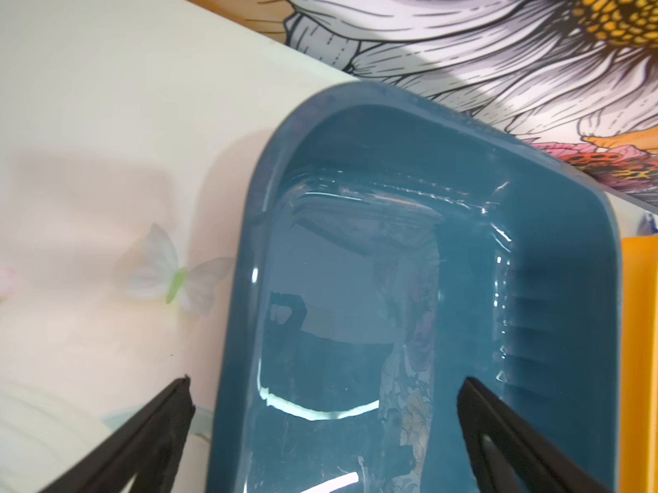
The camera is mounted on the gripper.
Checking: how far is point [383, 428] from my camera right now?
Its depth is about 187 millimetres.
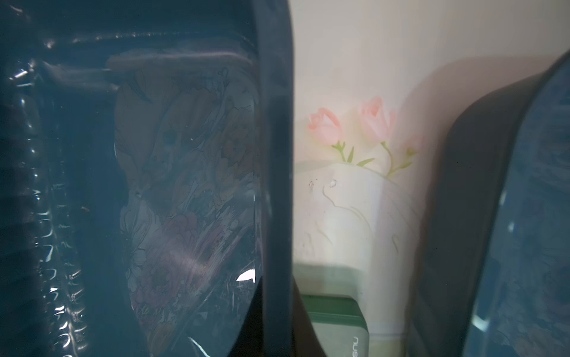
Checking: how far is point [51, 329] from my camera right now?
Its depth is about 137 millimetres.
